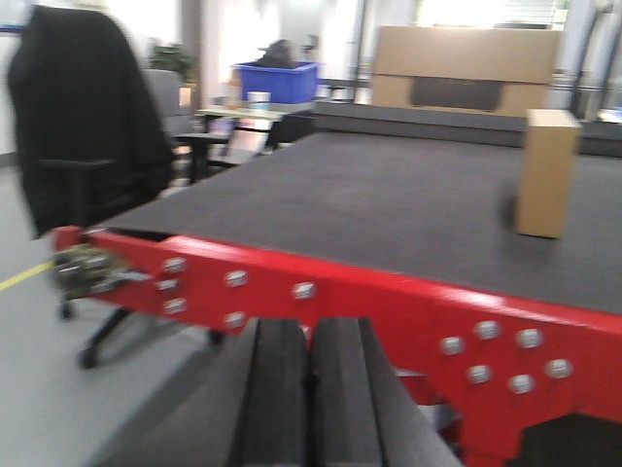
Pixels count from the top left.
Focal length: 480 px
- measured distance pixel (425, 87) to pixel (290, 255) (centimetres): 159
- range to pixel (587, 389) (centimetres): 45
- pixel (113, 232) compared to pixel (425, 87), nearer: pixel (113, 232)
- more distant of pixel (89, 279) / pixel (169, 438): pixel (89, 279)
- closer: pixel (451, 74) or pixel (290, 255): pixel (290, 255)
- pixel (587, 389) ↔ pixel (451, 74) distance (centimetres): 166
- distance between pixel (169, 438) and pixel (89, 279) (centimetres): 54
